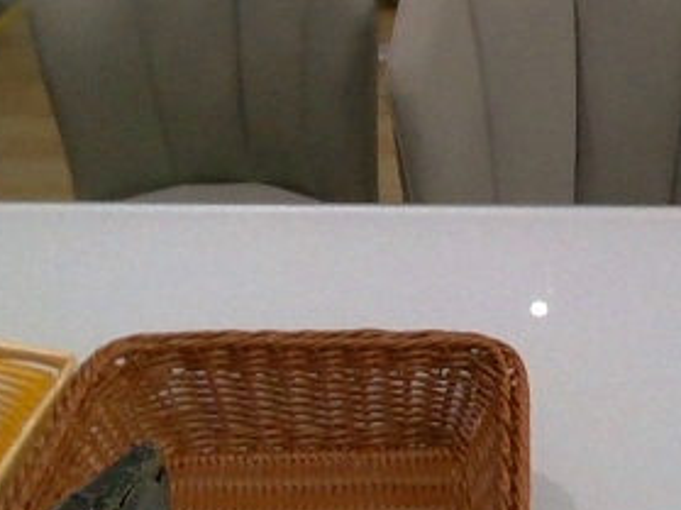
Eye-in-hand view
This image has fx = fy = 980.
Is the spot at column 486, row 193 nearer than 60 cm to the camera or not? no
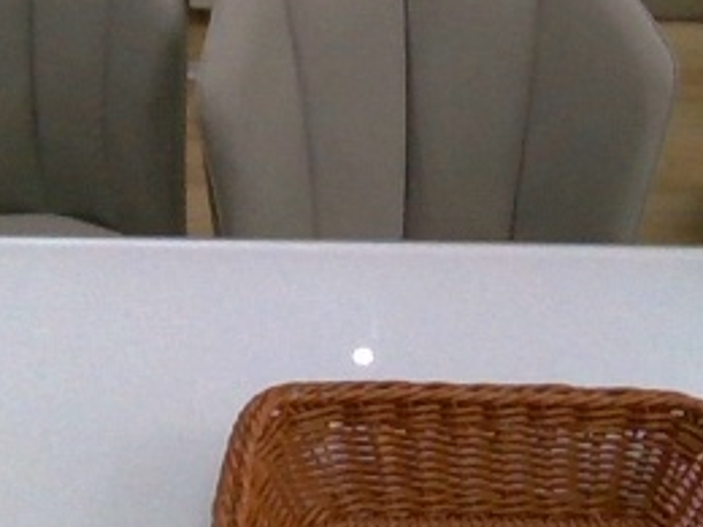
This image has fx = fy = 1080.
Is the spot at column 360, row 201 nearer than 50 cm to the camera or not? no
